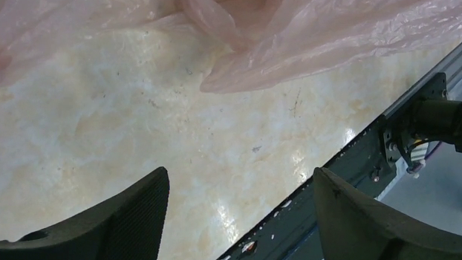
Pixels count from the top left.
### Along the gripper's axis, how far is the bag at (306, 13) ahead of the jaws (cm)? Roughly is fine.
approximately 11cm

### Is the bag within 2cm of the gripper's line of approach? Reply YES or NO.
NO

